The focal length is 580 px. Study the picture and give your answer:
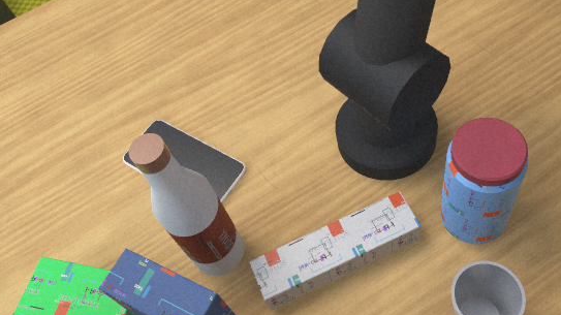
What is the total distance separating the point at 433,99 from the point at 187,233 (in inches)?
11.36

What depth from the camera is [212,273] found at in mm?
661

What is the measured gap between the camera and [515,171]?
506mm

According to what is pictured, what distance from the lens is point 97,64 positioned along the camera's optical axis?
2.851 feet

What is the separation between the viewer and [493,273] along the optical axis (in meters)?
0.554

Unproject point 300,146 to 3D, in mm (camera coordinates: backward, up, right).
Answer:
(-736, 15, 25)

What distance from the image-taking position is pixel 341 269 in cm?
62.3

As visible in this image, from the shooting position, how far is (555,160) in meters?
0.664

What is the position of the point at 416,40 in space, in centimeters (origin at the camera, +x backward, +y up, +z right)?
(-53.4, 11.0, 12.9)

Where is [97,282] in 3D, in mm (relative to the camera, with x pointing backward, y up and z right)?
(-610, -126, -185)

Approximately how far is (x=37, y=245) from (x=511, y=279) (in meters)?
0.546

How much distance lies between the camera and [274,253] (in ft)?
2.067

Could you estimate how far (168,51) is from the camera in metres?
0.858

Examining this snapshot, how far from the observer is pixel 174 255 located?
0.691 m
